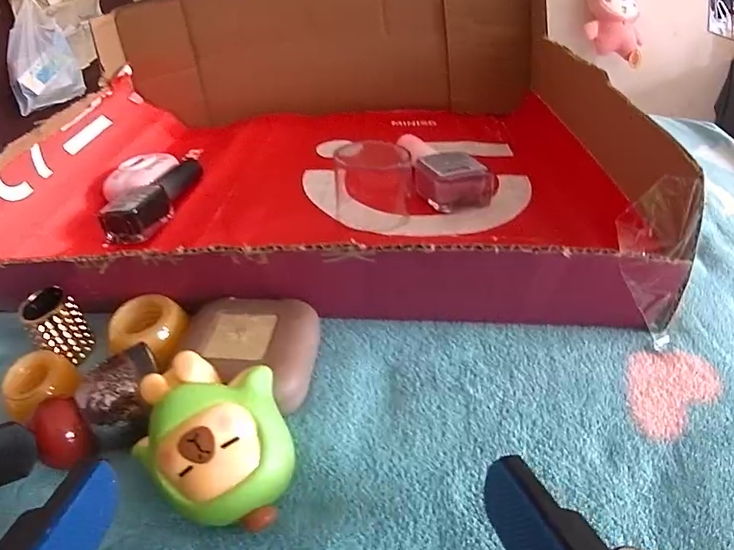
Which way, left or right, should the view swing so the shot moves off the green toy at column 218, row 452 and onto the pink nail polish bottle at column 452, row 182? right
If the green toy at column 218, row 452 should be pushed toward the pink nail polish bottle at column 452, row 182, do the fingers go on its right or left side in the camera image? left
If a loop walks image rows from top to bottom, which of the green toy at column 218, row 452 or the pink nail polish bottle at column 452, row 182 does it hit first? the pink nail polish bottle
